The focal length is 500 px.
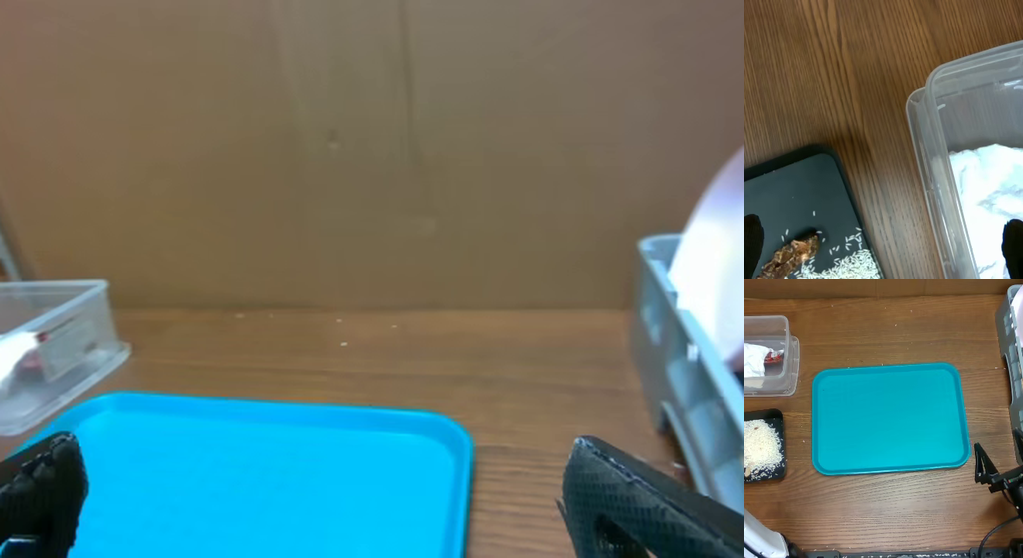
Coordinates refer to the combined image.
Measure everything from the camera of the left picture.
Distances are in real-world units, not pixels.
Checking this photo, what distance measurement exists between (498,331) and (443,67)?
0.295 meters

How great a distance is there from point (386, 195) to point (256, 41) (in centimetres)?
24.3

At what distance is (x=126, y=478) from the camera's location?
414 mm

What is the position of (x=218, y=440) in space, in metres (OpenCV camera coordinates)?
(-0.140, 0.148, 0.448)

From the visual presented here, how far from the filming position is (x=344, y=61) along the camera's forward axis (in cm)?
56.9

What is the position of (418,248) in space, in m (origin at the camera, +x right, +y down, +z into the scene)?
(0.055, -0.038, 0.635)

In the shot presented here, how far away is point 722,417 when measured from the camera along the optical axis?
278 mm

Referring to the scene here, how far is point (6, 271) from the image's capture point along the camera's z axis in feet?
3.042

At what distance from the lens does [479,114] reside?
1.820 feet

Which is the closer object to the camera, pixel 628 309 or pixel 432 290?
pixel 628 309

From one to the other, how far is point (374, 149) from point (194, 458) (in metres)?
0.389

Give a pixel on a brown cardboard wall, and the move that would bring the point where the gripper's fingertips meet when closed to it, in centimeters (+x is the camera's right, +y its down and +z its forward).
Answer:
[327,140], offset (-4.5, -20.4, 51.8)

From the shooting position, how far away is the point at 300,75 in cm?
58.9

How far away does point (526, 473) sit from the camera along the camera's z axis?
14.75 inches

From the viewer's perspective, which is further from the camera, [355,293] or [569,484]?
[355,293]

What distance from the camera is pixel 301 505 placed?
1.196 ft

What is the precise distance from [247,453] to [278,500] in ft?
0.224

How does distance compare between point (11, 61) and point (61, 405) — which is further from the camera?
point (11, 61)
